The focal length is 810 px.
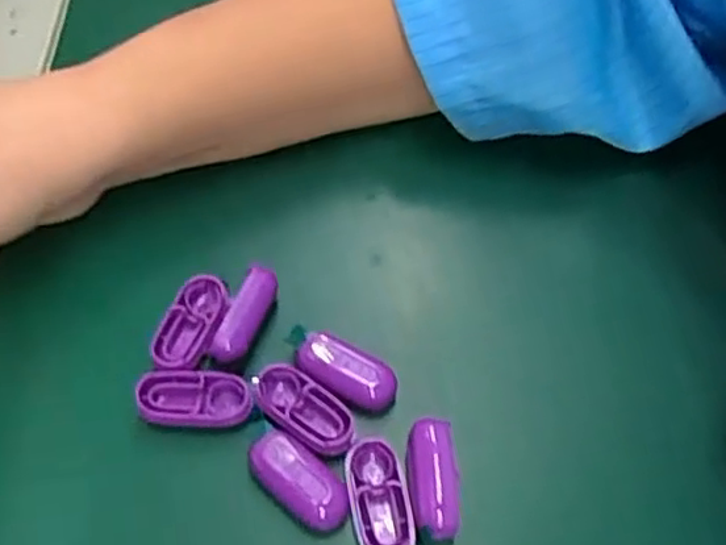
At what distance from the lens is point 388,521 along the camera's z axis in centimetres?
22.5

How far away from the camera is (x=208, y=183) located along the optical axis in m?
0.287

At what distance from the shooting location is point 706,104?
10.63 inches

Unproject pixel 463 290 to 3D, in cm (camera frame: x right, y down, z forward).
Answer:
(3.7, 0.7, 29.8)

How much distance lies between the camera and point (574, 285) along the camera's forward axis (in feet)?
0.969

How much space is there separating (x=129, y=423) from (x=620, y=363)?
172 mm

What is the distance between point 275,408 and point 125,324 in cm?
6.8

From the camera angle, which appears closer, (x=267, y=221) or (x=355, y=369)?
(x=355, y=369)

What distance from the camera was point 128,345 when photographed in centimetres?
27.2

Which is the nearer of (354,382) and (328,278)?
(354,382)

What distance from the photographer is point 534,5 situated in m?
0.249

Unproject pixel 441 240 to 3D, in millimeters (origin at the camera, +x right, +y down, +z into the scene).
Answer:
(29, -12, 297)

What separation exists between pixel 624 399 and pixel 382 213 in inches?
4.31

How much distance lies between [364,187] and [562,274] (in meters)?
0.079

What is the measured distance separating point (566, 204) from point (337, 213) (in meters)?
0.083

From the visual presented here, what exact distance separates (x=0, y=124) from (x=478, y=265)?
16.6 cm

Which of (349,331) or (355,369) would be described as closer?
(355,369)

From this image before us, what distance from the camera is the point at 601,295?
0.294m

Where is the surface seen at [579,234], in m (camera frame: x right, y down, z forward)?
(0.079, -0.014, 0.295)

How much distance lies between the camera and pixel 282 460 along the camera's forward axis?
23.0 centimetres

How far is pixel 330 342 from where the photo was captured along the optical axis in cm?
24.9
